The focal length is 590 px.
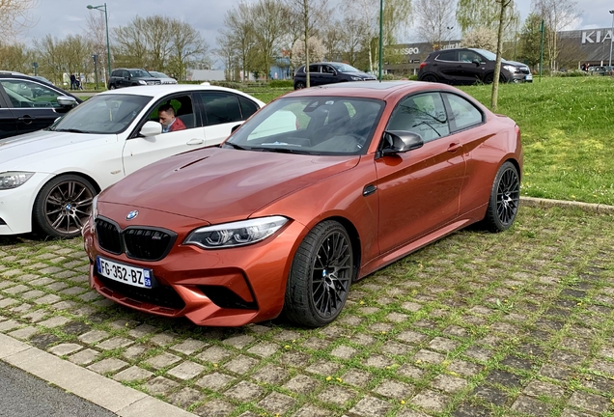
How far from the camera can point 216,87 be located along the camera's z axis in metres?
8.05

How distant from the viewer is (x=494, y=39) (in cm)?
5450

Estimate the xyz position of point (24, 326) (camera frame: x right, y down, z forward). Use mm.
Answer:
(-2012, 843, 4219)

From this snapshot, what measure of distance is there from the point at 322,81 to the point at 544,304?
23003 millimetres

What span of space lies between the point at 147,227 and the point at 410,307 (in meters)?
2.01

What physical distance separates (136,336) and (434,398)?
2.03 meters

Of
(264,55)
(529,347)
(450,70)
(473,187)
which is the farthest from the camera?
(264,55)

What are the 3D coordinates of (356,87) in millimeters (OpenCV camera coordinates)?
(461, -1123, 5488)

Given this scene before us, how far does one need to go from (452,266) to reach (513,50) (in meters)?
62.3

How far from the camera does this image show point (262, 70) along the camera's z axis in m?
58.3

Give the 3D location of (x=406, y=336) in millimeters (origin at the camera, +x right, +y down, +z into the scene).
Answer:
(666, 853, 3947)

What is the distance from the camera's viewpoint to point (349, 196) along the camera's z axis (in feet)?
13.8

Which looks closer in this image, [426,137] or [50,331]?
[50,331]

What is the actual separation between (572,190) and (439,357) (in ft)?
17.0

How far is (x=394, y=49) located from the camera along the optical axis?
66.6 m

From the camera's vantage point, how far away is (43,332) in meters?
4.11

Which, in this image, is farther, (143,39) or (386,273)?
(143,39)

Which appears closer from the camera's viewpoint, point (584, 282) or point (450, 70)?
point (584, 282)

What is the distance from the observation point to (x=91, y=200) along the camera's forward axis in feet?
21.5

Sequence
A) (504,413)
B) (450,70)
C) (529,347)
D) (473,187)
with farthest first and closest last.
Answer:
(450,70), (473,187), (529,347), (504,413)

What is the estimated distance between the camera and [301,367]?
3543 millimetres

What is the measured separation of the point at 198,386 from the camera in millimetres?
3346

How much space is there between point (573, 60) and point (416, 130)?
72.6m
